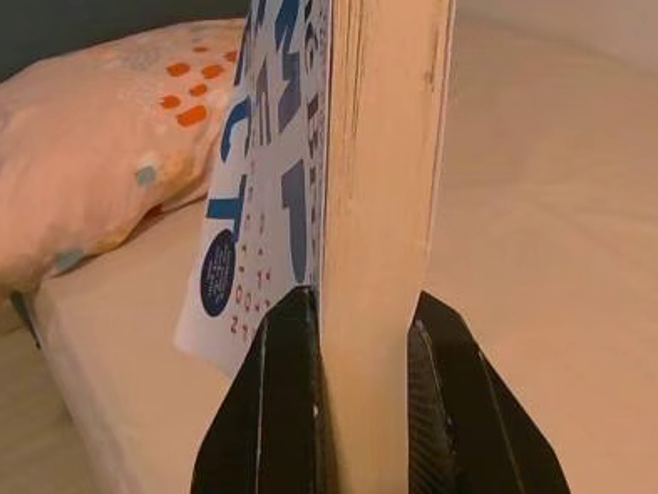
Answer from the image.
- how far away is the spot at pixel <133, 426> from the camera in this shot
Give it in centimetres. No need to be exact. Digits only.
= 56
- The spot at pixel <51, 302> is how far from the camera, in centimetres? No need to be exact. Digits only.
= 72
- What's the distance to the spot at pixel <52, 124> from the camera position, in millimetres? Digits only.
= 765
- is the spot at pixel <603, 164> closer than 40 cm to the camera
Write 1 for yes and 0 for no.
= 0
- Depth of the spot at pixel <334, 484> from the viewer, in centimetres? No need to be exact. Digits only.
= 9
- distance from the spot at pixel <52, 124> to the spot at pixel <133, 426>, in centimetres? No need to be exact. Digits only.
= 39
